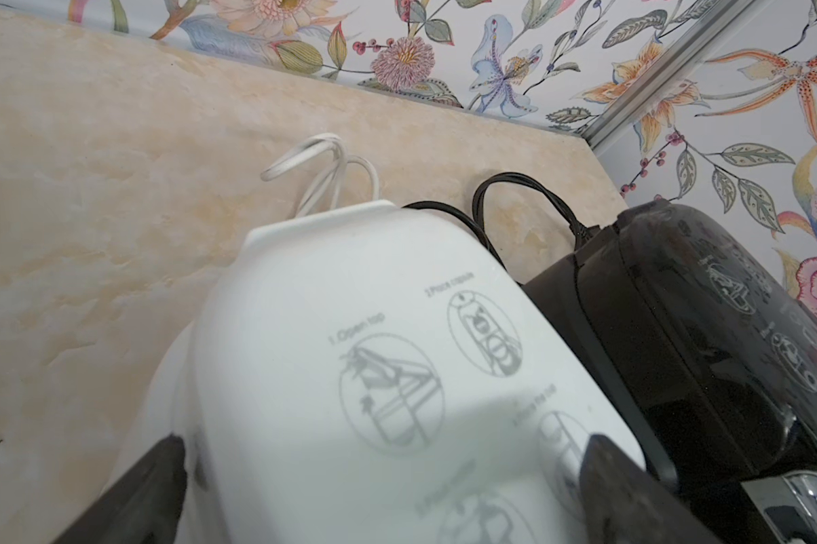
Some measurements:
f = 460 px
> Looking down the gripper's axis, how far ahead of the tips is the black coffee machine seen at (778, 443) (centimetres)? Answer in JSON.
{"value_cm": 4.6}
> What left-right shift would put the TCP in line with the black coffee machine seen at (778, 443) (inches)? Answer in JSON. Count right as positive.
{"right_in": 5.5}
